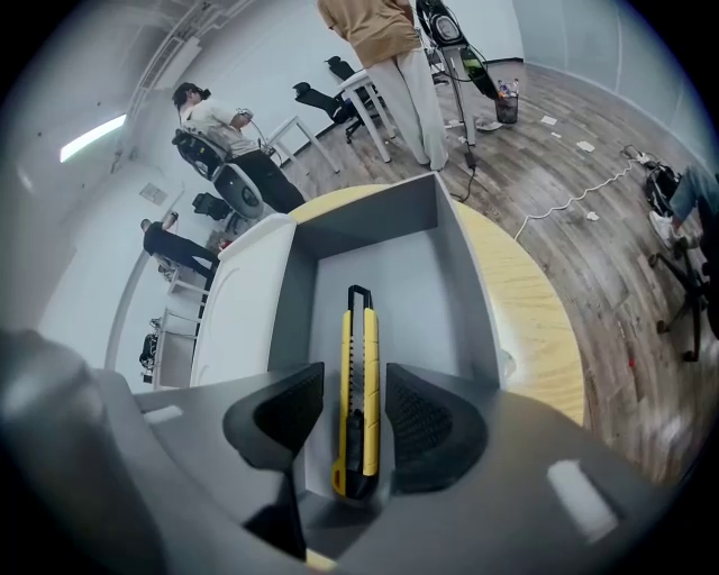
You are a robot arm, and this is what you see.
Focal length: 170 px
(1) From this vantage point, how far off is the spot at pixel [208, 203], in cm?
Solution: 230.4
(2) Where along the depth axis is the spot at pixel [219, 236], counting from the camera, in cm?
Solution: 279.5
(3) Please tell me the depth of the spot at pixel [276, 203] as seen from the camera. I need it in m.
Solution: 1.144
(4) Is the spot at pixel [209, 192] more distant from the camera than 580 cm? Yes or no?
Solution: no
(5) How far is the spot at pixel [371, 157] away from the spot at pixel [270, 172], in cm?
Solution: 95.0
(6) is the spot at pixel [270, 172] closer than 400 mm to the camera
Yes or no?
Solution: no
